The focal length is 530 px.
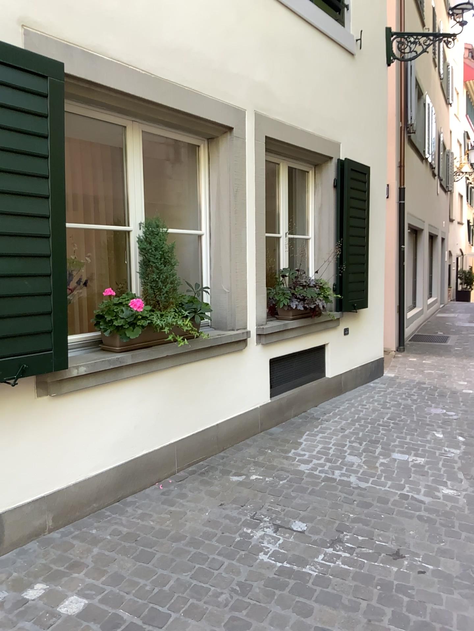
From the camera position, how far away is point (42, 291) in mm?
2520

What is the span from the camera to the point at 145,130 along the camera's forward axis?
3.51 meters

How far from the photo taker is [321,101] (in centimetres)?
493

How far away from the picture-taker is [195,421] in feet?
12.2

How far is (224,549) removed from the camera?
2.62 meters

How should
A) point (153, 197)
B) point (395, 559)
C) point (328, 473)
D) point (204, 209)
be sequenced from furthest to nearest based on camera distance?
point (153, 197) > point (204, 209) > point (328, 473) > point (395, 559)

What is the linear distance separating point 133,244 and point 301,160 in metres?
2.24

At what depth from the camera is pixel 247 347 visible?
13.8 ft

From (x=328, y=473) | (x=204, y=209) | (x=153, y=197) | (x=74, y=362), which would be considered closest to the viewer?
(x=74, y=362)

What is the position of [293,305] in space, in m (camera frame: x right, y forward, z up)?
(0.50, 4.72, 0.07)

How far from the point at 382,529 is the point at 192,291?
1.99 metres

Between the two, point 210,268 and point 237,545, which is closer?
point 237,545

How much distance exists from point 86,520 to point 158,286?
145 centimetres

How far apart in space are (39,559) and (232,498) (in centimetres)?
113

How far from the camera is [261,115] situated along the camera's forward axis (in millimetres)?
4211

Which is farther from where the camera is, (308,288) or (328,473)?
(308,288)

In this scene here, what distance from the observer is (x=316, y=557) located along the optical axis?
2.60 meters

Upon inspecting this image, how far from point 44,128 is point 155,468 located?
2.13 m

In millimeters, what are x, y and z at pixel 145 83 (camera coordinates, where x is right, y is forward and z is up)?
(-556, 3174, 1386)

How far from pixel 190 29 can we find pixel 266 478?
2.99 m

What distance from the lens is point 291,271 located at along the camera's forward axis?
196 inches

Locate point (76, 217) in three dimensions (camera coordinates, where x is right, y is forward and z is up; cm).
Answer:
(-129, 423, 78)

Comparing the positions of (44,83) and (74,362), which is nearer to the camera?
(44,83)
